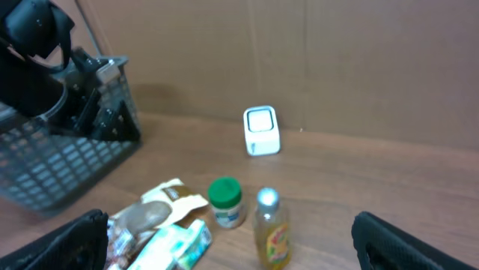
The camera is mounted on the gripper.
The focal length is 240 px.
closer to camera (the bottle at pixel (272, 217) vs the white barcode scanner) = the bottle
longest side of the white barcode scanner = 14.0 cm
real distance the bottle at pixel (272, 217) to the white barcode scanner at pixel (262, 130) = 33.8 cm
the white barcode scanner est. width = 8.9 cm
